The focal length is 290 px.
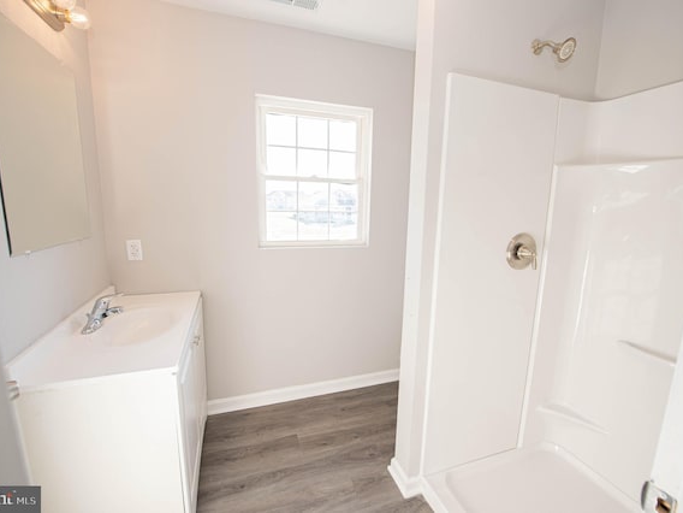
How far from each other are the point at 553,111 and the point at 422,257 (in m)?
0.96

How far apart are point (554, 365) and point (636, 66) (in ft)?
5.14

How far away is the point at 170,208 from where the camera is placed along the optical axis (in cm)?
181

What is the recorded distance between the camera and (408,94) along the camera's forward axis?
216cm

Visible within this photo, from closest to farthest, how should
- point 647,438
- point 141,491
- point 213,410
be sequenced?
point 141,491 → point 647,438 → point 213,410

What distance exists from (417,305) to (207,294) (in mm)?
1389

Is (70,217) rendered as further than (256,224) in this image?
No

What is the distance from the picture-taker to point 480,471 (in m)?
1.57

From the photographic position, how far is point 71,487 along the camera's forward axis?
1.01 m

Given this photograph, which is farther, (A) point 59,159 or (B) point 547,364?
(B) point 547,364

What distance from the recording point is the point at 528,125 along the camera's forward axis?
135cm

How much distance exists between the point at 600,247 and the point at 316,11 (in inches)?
80.1

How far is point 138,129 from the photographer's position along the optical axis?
1692mm

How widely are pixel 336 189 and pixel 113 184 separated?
139cm

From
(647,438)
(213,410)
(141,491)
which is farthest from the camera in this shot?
(213,410)

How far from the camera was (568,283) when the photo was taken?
5.16ft

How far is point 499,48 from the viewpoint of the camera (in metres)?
1.27

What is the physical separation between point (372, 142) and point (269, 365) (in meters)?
1.81

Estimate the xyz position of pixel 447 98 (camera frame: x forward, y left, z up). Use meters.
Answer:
(1.20, -0.44, 0.66)

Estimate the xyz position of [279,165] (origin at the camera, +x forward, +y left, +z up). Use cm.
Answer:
(205, 44, 64)

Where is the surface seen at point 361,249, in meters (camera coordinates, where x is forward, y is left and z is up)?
(2.25, -0.15, 0.05)

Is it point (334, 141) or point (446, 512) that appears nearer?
point (446, 512)

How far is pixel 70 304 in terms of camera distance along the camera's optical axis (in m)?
1.36
